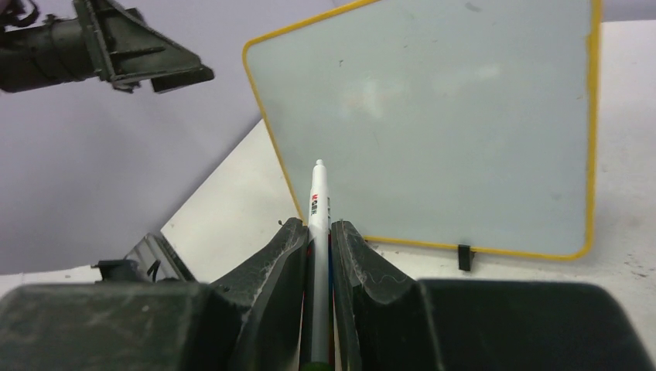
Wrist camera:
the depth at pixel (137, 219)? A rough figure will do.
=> 75 cm
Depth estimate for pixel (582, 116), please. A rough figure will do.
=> 27 cm
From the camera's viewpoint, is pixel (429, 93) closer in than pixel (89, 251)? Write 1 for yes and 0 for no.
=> 1
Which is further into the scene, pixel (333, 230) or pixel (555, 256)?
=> Pixel (555, 256)
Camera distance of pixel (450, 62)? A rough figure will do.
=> 30 cm
